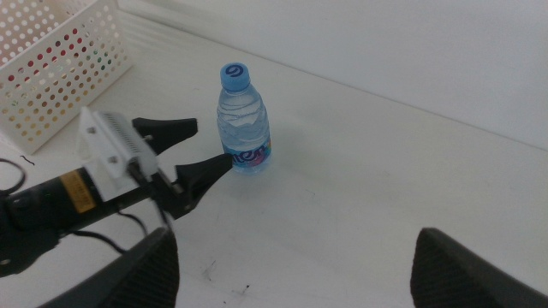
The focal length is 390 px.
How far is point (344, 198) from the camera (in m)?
0.514
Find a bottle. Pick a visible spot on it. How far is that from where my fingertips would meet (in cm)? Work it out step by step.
Where the fingertips would meet: pixel (292, 260), depth ≈ 11.9 cm
Bottle: pixel (244, 128), depth ≈ 46.9 cm
Ahead = object depth - fingertip depth = 46.9 - 11.9 = 35.0 cm
Right of the fingertips ≈ -3.6 cm
Down from the fingertips ≈ -6.5 cm
Straight-line distance = √(ahead² + right² + down²) = √(35.0² + (-3.6)² + (-6.5)²) = 35.8 cm
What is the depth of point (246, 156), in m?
0.504
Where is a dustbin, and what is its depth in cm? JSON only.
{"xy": [51, 59], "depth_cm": 53.3}
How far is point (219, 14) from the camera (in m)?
0.670
